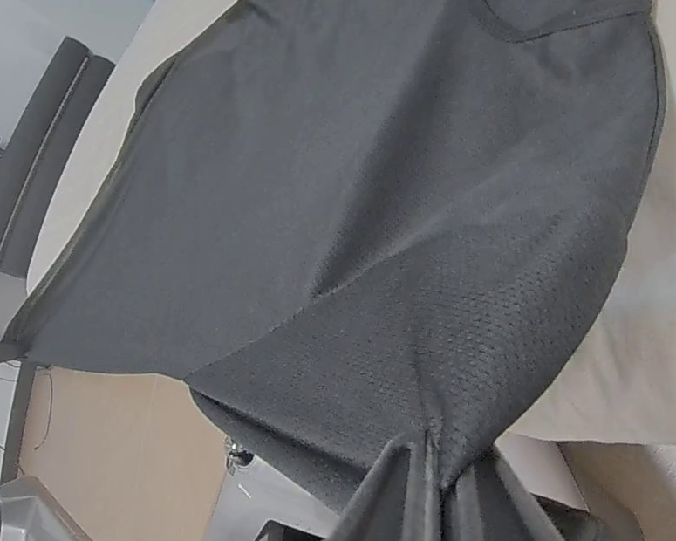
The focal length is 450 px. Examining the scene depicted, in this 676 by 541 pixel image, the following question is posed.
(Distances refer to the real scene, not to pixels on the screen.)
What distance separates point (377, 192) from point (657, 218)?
12.8cm

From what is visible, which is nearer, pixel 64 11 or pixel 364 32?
pixel 364 32

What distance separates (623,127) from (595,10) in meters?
0.069

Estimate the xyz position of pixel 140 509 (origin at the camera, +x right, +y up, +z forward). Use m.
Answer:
(-0.563, -0.665, 1.189)

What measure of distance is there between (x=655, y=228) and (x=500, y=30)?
12.9 centimetres

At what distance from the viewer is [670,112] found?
13.5cm

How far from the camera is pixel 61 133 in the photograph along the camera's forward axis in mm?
2037

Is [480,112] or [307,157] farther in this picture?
[307,157]

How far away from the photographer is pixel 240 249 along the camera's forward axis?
0.300m

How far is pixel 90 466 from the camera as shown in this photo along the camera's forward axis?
4.881 feet

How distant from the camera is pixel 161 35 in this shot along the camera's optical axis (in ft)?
2.497

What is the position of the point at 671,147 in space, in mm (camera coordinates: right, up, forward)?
(122, 43, 133)

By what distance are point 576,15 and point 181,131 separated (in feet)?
1.285

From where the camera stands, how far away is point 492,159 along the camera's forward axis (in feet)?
0.594

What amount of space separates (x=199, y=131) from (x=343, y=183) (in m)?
0.243

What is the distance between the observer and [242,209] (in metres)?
0.313

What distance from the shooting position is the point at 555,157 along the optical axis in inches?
6.12

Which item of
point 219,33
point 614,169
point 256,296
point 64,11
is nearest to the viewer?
point 614,169

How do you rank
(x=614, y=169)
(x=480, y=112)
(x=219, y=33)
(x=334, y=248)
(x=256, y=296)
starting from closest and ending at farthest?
(x=614, y=169), (x=480, y=112), (x=334, y=248), (x=256, y=296), (x=219, y=33)

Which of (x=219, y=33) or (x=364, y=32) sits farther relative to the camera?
(x=219, y=33)

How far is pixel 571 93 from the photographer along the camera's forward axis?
0.163 metres

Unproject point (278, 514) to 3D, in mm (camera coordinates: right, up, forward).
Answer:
(-72, -268, 483)

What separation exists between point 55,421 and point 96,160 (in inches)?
65.63
